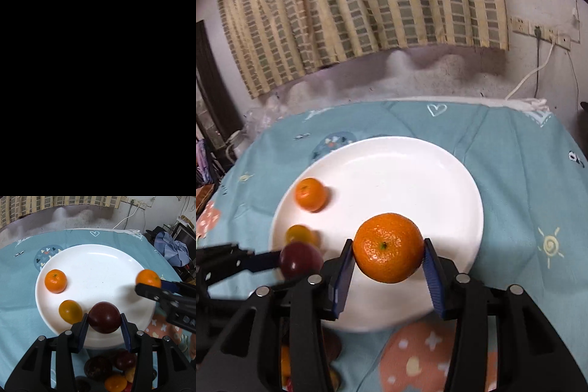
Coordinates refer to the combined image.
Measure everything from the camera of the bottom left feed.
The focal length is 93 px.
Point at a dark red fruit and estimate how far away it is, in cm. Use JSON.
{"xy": [104, 317], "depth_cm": 10.0}
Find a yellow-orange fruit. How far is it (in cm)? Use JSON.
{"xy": [70, 311], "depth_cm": 12.7}
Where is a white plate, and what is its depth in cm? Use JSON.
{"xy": [134, 264], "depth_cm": 23.6}
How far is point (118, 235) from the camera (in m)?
0.366
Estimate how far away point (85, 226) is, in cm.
72.8
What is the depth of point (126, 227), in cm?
84.4
